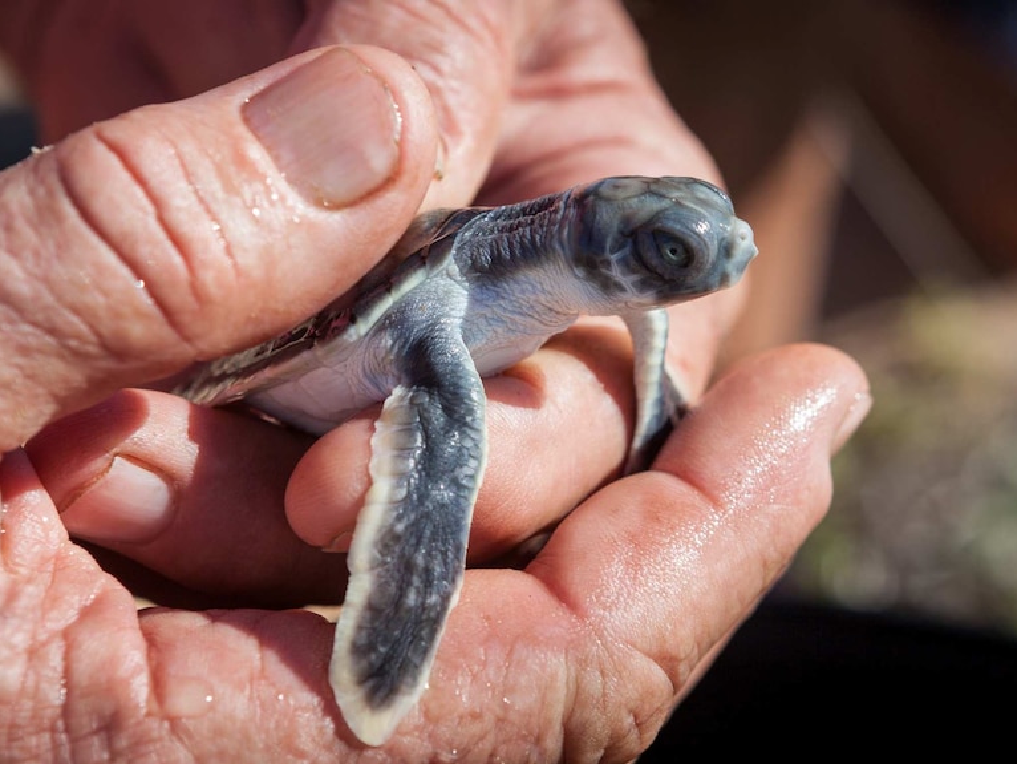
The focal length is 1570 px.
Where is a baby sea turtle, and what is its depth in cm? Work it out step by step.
Location: (438, 384)
Edge pixels: (331, 683), (633, 177)
Size in the image = sqrt((633 - 331)^2 + (683 - 177)^2) = 589 px
Physical size: about 6.6 cm
Depth = focal length * physical size / size in the image = 1570 * 6.6 / 589 = 17.6 cm
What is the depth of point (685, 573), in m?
0.18
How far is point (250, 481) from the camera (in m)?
0.18
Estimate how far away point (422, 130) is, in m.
0.17
